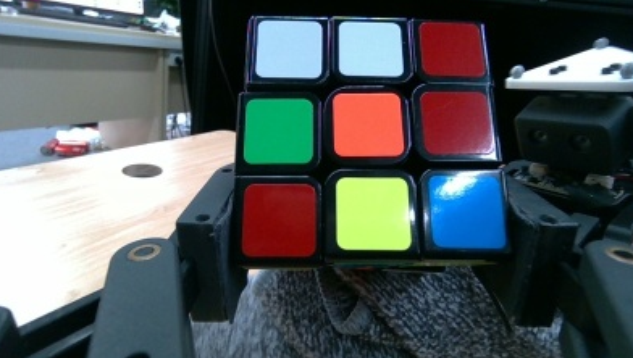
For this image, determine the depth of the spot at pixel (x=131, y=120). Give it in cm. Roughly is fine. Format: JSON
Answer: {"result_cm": 193}
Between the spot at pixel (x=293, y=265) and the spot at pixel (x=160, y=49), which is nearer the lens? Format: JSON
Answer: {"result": "spot at pixel (x=293, y=265)"}
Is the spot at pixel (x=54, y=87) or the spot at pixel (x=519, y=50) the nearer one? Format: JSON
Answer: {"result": "spot at pixel (x=519, y=50)"}
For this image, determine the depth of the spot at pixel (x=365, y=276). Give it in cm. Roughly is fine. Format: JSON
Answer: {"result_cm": 14}
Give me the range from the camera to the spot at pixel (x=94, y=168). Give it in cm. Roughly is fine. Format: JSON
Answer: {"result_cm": 45}
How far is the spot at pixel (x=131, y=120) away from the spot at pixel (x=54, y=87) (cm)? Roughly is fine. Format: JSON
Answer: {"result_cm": 52}
